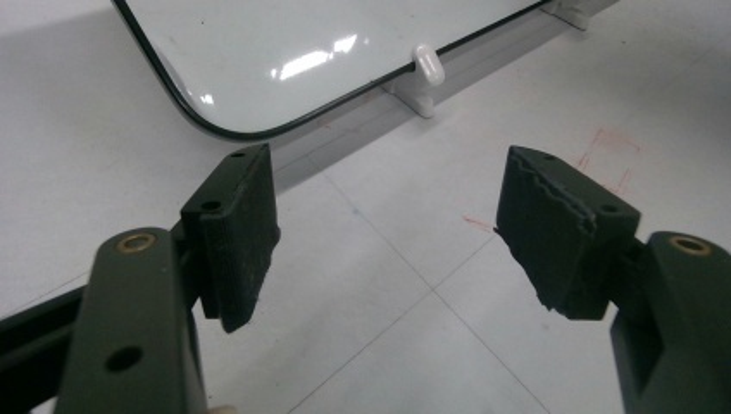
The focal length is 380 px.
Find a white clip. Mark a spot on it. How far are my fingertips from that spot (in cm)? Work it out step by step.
Where the fingertips would meet: at (382, 191), depth ≈ 10.8 cm
White clip: at (412, 85), depth ≈ 20.3 cm
Forward = object depth − fingertip depth = 20.3 − 10.8 = 9.5 cm
Right of the fingertips ≈ 2.1 cm
Down from the fingertips ≈ -6.1 cm
Distance = √(forward² + right² + down²) = √(9.5² + 2.1² + (-6.1)²) = 11.5 cm
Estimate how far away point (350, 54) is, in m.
0.176
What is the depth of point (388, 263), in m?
0.162
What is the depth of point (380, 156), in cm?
19.7
